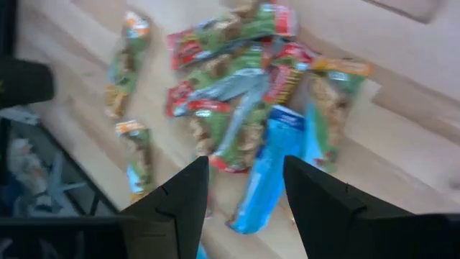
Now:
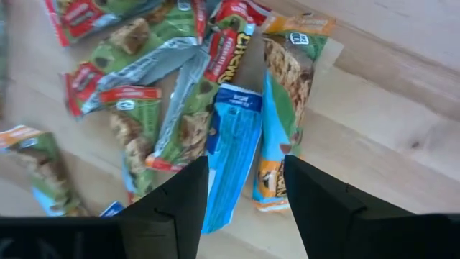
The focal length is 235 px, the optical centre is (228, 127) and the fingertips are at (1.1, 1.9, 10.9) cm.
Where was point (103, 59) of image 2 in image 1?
[195, 79]
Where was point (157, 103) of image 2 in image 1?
[227, 116]
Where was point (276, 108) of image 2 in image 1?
[314, 128]
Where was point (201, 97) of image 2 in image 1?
[257, 112]
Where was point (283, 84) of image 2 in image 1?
[321, 109]
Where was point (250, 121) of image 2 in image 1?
[293, 136]
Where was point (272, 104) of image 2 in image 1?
[311, 125]
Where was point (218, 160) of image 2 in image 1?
[264, 165]
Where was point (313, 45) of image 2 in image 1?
[351, 82]
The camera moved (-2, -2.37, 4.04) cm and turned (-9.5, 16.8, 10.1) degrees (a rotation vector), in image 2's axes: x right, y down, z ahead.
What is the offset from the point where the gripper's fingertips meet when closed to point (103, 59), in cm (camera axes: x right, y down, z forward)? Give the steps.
Same point in image 1: (195, 79)
Lens distortion: small
With the camera's turn undone = (195, 79) rotated by (9.5, -16.8, -10.1) degrees = (103, 44)
Shift in y = 44 - 59 = -15 px
Pixels from centre = 44 - 127 = -83 px
Depth = (focal length * move down - pixels from centre * move ahead) / shift = (235 * (-2.37) - (-83) * 4.04) / (-15) = (-556.95 - (-335.32)) / (-15) = -221.63 / (-15) = 14.8 cm
Right of the camera = (x - centre x) * depth / focal length = (103 - 228) * 14.8 / 235 = -7.9 cm
Down from the camera = (y - centre y) * depth / focal length = (59 - 127) * 14.8 / 235 = -4.3 cm
From the fingertips = (right, down, depth) - fingertips = (-7.9, -4.3, 14.8) - (1.1, 1.9, 10.9) = (-9.0, -6.2, 3.9) cm
Between the fingers? no
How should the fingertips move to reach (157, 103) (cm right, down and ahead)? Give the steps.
Same point in image 1: (227, 116)
Lens distortion: small
With the camera's turn undone = (227, 116) rotated by (9.5, -16.8, -10.1) degrees = (150, 81)
Shift in y = 81 - 103 = -22 px
Pixels from centre = 81 - 127 = -46 px
Depth = (focal length * move down - pixels from centre * move ahead) / shift = (235 * (-2.37) - (-46) * 4.04) / (-22) = (-556.95 - (-185.84)) / (-22) = -371.11 / (-22) = 16.9 cm
Right of the camera = (x - centre x) * depth / focal length = (157 - 228) * 16.9 / 235 = -5.1 cm
Down from the camera = (y - centre y) * depth / focal length = (103 - 127) * 16.9 / 235 = -1.7 cm
From the fingertips = (right, down, depth) - fingertips = (-5.1, -1.7, 16.9) - (1.1, 1.9, 10.9) = (-6.2, -3.6, 6.0) cm
Between the fingers? no
